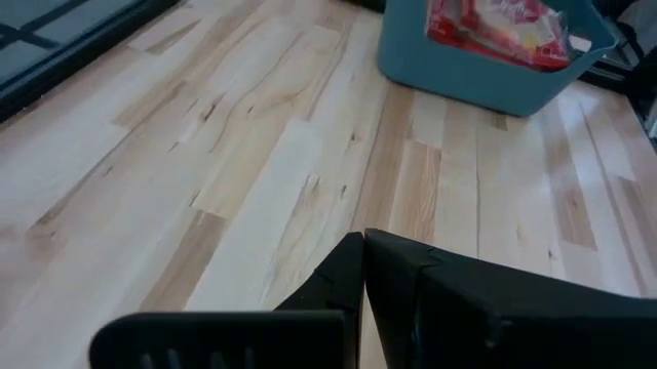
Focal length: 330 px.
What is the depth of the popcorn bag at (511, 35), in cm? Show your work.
Actual size ≈ 16.7 cm
Edge pixels: (427, 35), (567, 35)
Apparent size = 567 - 427 = 140 px
Distance = focal length * actual size / apparent size = 330 * 16.7 / 140 = 39.4 cm
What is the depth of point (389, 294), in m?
0.068
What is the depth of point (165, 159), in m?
0.306
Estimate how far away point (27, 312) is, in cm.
21.4
